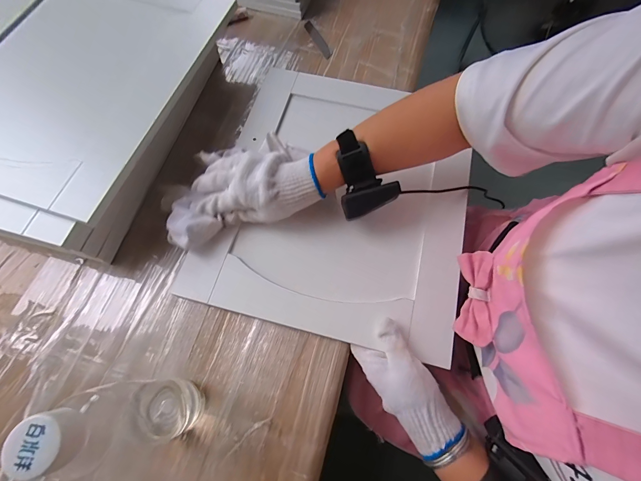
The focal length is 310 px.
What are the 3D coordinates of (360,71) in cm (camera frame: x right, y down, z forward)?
(6.7, -28.8, 52.9)

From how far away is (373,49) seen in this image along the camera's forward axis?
543 mm

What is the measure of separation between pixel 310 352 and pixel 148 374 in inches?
7.26

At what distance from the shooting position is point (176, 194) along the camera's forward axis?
16.16 inches

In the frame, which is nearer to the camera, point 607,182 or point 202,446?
point 607,182

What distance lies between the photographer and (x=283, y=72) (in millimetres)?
509

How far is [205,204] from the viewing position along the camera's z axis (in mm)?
393

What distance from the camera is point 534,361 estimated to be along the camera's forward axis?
0.23 m

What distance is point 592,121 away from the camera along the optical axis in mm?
222

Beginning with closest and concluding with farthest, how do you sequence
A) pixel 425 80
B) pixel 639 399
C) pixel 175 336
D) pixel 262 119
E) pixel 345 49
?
pixel 639 399
pixel 175 336
pixel 262 119
pixel 345 49
pixel 425 80

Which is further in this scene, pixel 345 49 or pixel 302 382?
pixel 345 49

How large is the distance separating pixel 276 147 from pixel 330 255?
15.9 cm

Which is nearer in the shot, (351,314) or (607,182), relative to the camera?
(607,182)

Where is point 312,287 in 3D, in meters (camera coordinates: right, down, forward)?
(-0.009, 0.058, 0.382)

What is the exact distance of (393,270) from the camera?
0.40m

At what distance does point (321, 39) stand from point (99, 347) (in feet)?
1.93

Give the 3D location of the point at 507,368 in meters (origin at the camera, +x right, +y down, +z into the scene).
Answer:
(0.153, 0.105, 0.255)

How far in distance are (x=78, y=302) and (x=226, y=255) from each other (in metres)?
0.19

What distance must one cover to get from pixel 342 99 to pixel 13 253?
0.51 m

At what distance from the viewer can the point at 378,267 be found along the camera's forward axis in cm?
39.6

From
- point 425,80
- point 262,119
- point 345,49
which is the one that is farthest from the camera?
point 425,80

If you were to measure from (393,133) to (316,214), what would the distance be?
14.7 cm

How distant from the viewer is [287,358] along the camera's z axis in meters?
0.36
